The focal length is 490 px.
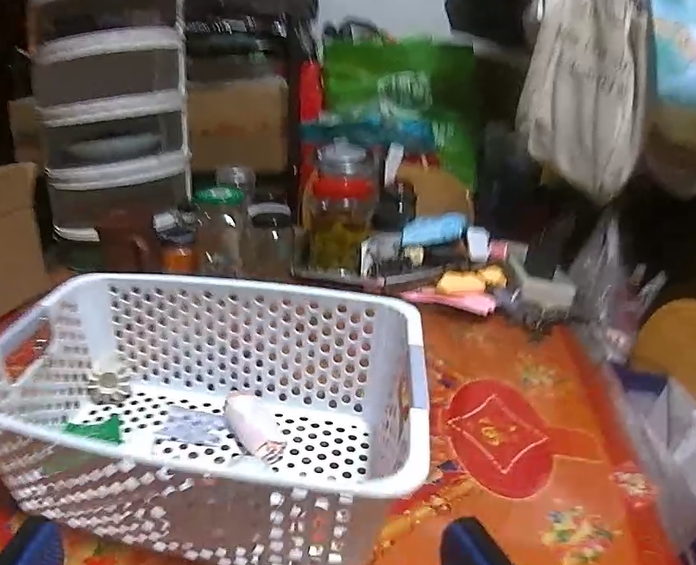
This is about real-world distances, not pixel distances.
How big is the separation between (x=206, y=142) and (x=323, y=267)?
53.7 centimetres

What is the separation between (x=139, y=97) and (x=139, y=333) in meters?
0.386

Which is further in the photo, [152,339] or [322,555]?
[152,339]

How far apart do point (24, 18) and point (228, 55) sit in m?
0.641

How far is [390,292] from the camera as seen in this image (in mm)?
651

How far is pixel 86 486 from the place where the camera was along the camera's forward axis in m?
0.232

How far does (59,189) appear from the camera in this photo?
65.1cm

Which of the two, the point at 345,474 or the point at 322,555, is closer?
the point at 322,555

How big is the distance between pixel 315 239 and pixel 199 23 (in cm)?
67.7

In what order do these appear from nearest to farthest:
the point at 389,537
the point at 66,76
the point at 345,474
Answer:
the point at 389,537 < the point at 345,474 < the point at 66,76

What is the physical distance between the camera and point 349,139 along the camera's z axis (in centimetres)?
112.8

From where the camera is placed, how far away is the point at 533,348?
1.975 feet

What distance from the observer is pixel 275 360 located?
419mm

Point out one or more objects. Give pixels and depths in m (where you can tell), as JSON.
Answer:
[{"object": "white perforated basket", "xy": [405, 395]}, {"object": "green packet", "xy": [93, 430]}, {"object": "pink roll", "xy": [250, 424], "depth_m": 0.368}, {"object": "clear wrapper", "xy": [191, 428]}]

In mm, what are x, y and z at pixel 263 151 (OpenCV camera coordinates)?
(-181, -303, 1077)

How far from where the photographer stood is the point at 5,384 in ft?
0.937

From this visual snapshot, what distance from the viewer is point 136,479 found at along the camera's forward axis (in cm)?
22.0

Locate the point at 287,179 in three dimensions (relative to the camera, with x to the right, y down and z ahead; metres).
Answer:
(-0.136, -0.246, 1.135)
